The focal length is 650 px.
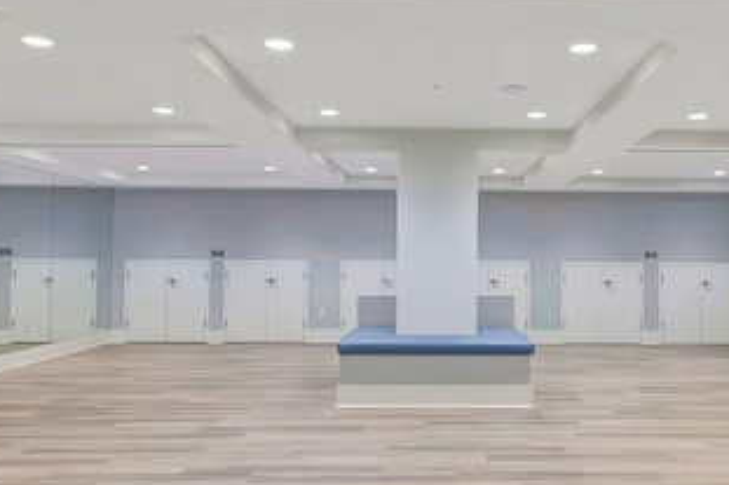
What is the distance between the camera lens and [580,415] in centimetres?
565

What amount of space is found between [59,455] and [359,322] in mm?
3656

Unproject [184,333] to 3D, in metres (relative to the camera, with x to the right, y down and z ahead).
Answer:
(-3.04, 1.61, 11.81)

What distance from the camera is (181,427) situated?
18.5 feet

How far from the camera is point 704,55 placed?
3.69 m

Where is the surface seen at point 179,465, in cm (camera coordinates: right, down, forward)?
(-120, 150, 452)

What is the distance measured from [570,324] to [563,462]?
7340 mm

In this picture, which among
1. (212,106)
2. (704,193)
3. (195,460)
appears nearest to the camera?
(195,460)

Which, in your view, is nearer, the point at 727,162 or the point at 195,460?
the point at 195,460

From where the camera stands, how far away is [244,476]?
4197 mm

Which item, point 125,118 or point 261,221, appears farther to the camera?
point 261,221

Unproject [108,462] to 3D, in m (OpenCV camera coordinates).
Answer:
(-1.69, 1.50, 4.64)

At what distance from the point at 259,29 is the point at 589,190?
8.68 metres

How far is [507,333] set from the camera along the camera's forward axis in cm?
681

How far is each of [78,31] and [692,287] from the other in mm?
10448

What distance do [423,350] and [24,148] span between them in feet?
18.5

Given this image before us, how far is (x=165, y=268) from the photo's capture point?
11.9 meters

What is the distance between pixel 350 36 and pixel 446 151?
10.5 ft

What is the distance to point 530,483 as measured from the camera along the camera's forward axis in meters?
3.84

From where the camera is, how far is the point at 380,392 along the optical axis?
6.05 meters

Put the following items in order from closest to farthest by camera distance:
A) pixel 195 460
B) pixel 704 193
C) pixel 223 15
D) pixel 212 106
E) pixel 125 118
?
1. pixel 223 15
2. pixel 195 460
3. pixel 212 106
4. pixel 125 118
5. pixel 704 193

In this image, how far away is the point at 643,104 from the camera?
487cm

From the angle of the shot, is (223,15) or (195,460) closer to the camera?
(223,15)
